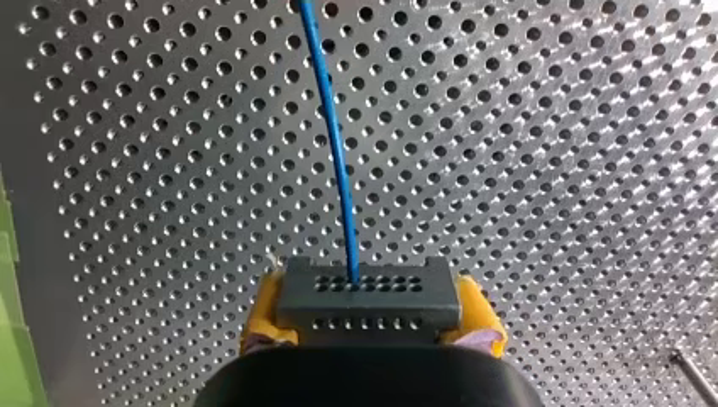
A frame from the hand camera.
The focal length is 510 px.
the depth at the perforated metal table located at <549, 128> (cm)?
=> roughly 33.7 cm
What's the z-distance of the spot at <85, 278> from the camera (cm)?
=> roughly 38.5 cm
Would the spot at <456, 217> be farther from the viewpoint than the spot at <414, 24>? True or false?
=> true
